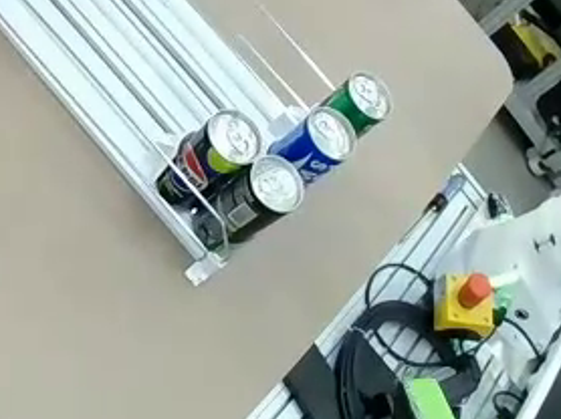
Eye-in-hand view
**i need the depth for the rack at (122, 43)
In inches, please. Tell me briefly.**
Maybe 28.8 inches.

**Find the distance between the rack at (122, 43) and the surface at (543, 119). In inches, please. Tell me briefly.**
Somewhere around 86.4 inches.

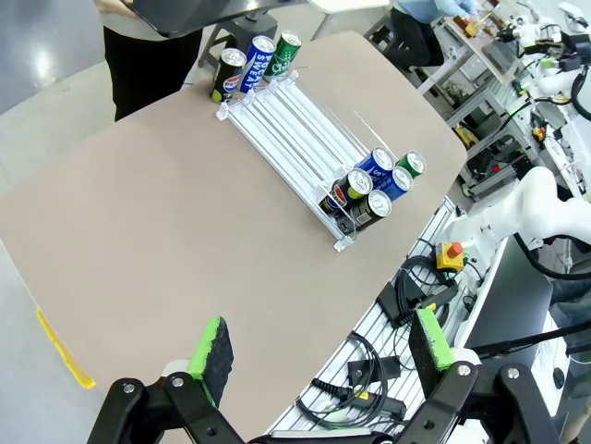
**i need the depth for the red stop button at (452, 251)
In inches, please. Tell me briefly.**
Maybe 35.7 inches.

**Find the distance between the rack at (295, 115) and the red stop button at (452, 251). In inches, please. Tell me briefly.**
Somewhere around 23.1 inches.

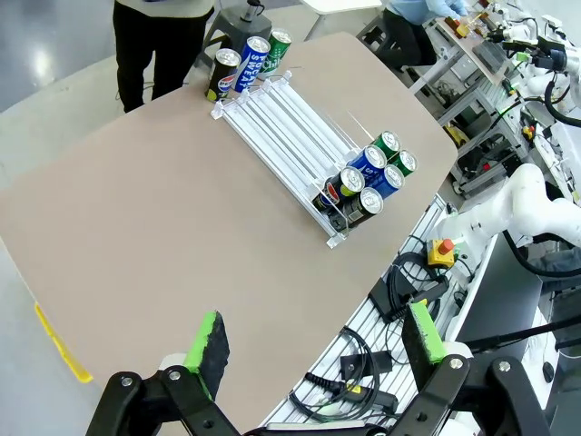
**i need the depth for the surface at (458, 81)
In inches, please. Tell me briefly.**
Maybe 126.9 inches.

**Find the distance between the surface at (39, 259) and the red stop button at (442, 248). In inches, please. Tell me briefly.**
Somewhere around 39.0 inches.

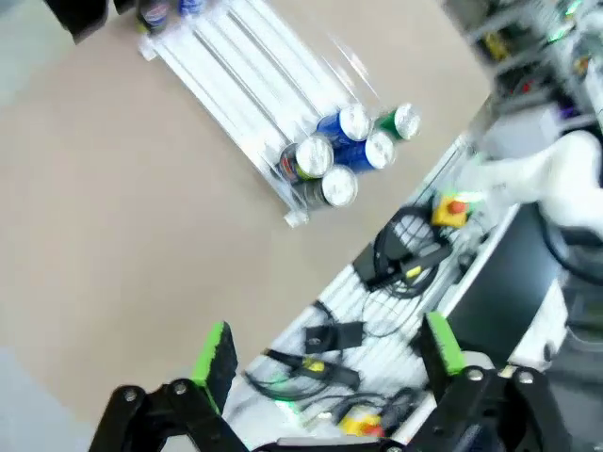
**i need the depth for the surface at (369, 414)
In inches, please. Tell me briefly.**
Maybe 28.9 inches.

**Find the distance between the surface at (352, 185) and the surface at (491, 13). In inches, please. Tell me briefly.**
Somewhere around 114.2 inches.

